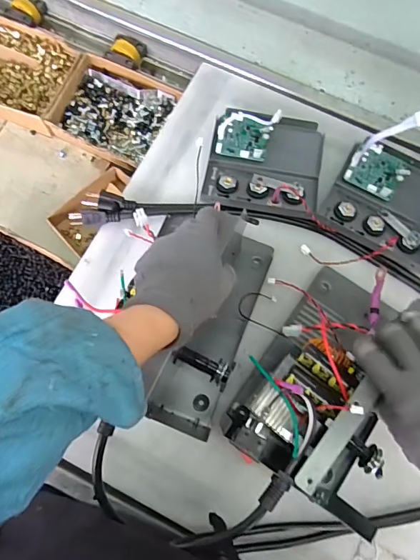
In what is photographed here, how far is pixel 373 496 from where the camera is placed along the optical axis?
0.490 m

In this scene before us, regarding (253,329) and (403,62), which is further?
(403,62)

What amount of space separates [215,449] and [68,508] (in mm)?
171

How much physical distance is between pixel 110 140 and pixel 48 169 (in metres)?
0.113

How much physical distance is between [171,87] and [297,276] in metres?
0.385

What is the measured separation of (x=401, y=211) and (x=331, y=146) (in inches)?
5.39

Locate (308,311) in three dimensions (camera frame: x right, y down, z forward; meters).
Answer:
(0.129, 0.041, 0.545)

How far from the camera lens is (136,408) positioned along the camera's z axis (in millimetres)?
269

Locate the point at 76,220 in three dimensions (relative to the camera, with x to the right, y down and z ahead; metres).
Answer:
(-0.184, -0.082, 0.574)

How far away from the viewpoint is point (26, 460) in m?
0.231

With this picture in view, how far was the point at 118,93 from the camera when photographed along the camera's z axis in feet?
2.257

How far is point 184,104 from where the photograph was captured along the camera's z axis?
630 millimetres

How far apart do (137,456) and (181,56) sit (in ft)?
1.972

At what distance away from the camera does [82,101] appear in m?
0.683

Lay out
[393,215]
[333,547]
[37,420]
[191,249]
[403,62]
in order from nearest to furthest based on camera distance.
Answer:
[37,420]
[191,249]
[333,547]
[393,215]
[403,62]

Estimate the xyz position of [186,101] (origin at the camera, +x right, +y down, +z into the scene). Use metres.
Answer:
(-0.035, -0.270, 0.631)

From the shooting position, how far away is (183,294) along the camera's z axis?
1.106 ft

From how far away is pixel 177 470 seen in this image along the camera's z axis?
499mm

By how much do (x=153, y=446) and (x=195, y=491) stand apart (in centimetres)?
7.1

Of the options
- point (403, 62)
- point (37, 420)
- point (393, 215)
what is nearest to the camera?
point (37, 420)

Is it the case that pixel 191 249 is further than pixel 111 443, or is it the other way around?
pixel 111 443

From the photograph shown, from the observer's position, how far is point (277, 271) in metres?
0.559
